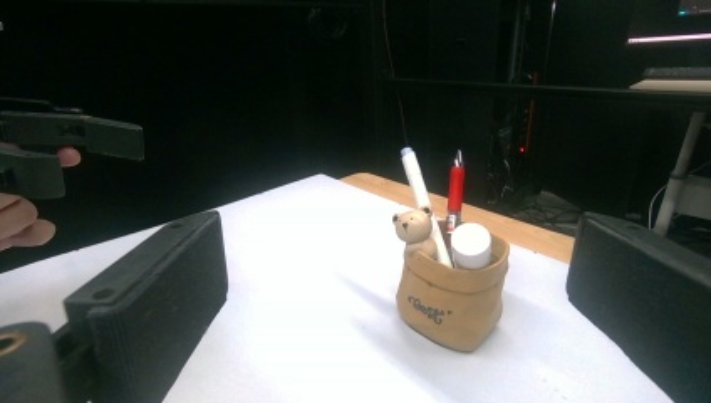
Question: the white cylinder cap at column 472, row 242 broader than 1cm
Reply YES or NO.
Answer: YES

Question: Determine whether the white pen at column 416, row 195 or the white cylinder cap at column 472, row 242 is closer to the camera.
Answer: I'd say the white cylinder cap.

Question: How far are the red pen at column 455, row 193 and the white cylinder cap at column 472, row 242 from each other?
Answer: About 7.4cm.

